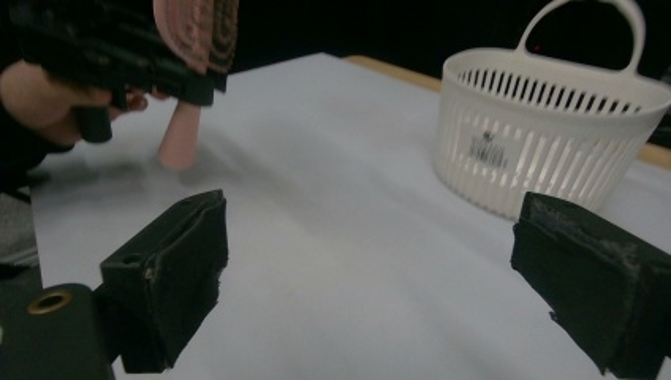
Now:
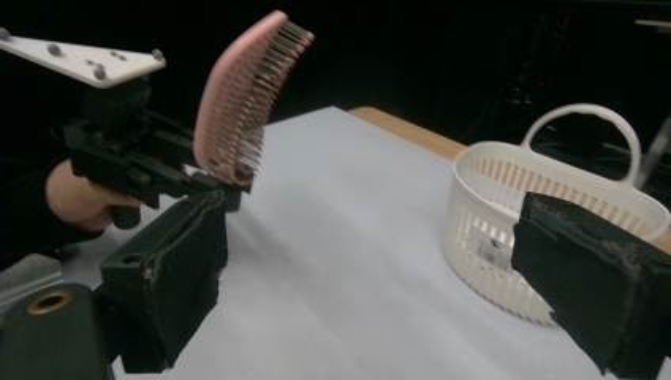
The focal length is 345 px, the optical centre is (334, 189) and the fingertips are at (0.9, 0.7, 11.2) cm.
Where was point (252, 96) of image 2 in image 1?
out of view
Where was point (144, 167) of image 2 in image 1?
[105, 51]
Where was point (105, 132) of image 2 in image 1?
[57, 12]
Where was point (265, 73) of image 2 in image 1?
out of view
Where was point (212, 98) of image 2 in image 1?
out of view
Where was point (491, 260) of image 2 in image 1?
[483, 158]
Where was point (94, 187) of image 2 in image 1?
[52, 83]
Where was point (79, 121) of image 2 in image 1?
[28, 2]
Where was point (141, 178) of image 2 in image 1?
[100, 58]
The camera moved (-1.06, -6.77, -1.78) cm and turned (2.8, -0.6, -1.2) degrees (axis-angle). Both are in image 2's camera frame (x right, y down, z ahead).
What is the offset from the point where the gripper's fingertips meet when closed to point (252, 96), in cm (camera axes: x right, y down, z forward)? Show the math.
In image 1: out of view, so can't triangulate
Estimated depth: about 21.1 cm
Right of the camera = (x - centre x) * depth / focal length = (252 - 334) * 21.1 / 345 = -5.0 cm
Down from the camera = (y - centre y) * depth / focal length = (96 - 189) * 21.1 / 345 = -5.7 cm
From the fingertips = (right, down, depth) - fingertips = (-5.0, -5.7, 21.1) - (0.9, 0.7, 11.2) = (-5.9, -6.4, 9.9) cm
Between the fingers? no
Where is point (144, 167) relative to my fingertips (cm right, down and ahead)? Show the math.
In image 1: (105, 51)
Lens distortion: small
With the camera's turn undone = (105, 51) rotated by (-2.8, 0.6, 1.2) degrees = (117, 66)
Shift in y = 66 - 167 = -101 px
Pixels from centre = 66 - 189 = -123 px
Depth = (focal length * move down - pixels from centre * move ahead) / shift = (345 * (-6.77) - (-123) * (-1.78)) / (-101) = (-2335.65 - 218.94) / (-101) = -2554.59 / (-101) = 25.3 cm
Right of the camera = (x - centre x) * depth / focal length = (144 - 334) * 25.3 / 345 = -13.9 cm
Down from the camera = (y - centre y) * depth / focal length = (167 - 189) * 25.3 / 345 = -1.6 cm
From the fingertips = (right, down, depth) - fingertips = (-13.9, -1.6, 25.3) - (0.9, 0.7, 11.2) = (-14.8, -2.3, 14.1) cm
Between the fingers? no
